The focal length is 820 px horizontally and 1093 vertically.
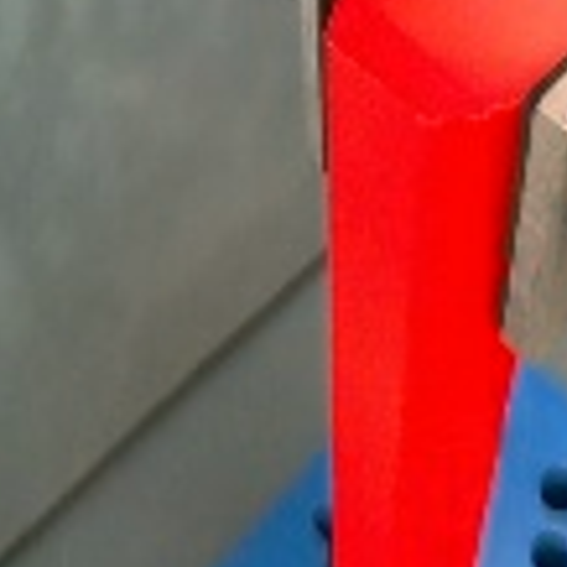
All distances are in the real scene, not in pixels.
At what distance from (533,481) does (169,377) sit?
211 millimetres

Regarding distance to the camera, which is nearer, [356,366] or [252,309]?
[356,366]

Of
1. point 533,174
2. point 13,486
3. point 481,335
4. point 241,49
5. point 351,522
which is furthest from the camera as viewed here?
point 241,49

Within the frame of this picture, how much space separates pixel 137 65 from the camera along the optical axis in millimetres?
465

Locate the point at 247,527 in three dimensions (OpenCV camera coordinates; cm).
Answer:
(-1.9, 9.8, 43.5)

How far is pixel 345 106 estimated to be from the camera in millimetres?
133

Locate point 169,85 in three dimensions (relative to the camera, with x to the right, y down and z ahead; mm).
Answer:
(-62, -82, 473)

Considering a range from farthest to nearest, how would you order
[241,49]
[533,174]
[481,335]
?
[241,49], [481,335], [533,174]

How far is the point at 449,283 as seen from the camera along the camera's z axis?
0.135 metres

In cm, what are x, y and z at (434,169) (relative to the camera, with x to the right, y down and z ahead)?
(2.3, -1.3, 12.1)

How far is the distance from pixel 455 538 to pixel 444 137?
9.4 centimetres

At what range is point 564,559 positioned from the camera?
35.8 centimetres

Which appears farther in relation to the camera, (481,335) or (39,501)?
(39,501)

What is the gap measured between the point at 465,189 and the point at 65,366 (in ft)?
1.180

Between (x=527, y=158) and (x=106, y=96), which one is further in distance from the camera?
(x=106, y=96)

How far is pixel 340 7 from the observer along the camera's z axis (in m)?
0.135

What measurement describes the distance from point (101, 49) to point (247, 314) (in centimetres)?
13.5

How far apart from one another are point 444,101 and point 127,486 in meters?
0.370

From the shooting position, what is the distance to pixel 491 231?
0.430 feet

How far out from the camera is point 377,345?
15.1 cm

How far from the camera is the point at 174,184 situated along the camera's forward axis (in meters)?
0.474

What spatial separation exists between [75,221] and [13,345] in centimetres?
5.8

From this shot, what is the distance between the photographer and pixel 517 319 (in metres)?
0.134
